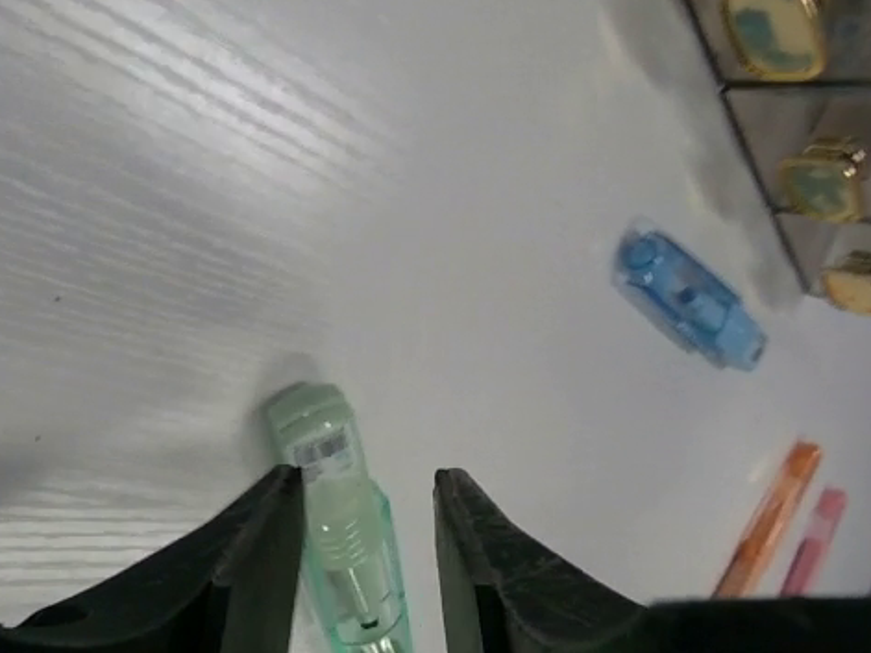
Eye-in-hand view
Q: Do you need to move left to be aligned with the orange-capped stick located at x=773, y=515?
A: no
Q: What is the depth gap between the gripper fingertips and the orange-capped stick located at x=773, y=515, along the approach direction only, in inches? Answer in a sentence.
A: Measured along the approach axis, the fingertips are short of the orange-capped stick located at x=773, y=515 by 5.0 in.
